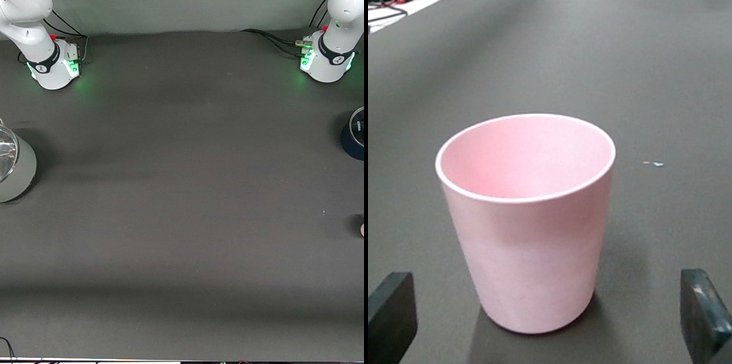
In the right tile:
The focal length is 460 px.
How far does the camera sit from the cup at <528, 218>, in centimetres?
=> I'd estimate 16.6 cm.
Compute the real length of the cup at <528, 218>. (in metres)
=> Roughly 0.099 m at its longest.
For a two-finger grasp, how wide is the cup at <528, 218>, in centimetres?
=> Looks like 6.5 cm.
